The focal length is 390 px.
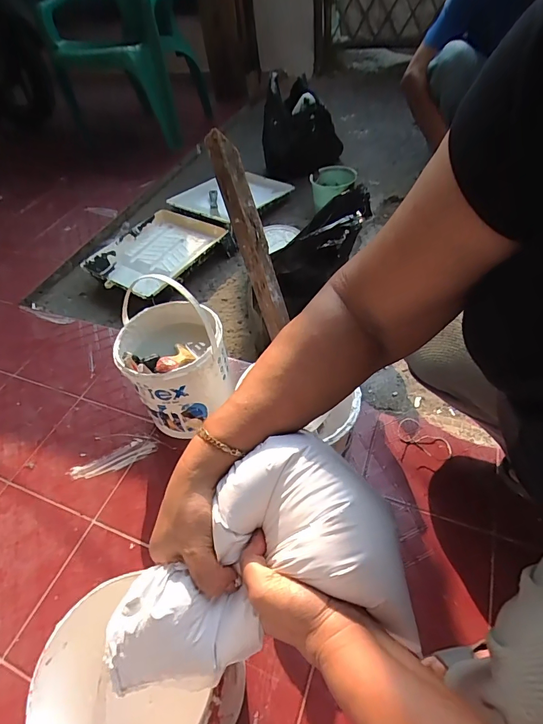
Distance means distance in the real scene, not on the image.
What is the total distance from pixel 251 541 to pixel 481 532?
424 millimetres

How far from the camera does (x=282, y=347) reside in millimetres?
348

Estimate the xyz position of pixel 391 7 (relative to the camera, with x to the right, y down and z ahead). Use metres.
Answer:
(0.590, -1.740, 1.912)

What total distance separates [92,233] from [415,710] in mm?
1408

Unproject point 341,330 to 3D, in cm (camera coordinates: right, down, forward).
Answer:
(6.1, -2.8, 33.9)

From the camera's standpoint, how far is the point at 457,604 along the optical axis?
51.9 cm

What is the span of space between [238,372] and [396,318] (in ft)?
1.80

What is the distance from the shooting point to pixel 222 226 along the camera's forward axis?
114.4cm

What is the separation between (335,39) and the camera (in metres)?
2.29

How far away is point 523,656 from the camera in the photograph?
0.20 meters

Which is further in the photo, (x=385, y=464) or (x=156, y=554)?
(x=385, y=464)

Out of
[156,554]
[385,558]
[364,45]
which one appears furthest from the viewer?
[364,45]

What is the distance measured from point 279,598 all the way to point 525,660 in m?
0.16

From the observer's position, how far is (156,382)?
23.79 inches

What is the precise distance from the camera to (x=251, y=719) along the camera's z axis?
473mm

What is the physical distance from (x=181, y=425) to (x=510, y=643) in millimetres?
562

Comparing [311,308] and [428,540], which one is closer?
[311,308]

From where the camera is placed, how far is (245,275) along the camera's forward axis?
1.08 m

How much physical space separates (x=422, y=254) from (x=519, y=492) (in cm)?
50.4

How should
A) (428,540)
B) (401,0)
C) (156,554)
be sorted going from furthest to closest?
(401,0)
(428,540)
(156,554)

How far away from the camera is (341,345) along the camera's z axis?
343mm

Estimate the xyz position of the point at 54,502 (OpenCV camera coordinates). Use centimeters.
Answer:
(-37.8, 24.4, 67.8)

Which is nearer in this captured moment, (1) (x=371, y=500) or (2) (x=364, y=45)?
(1) (x=371, y=500)
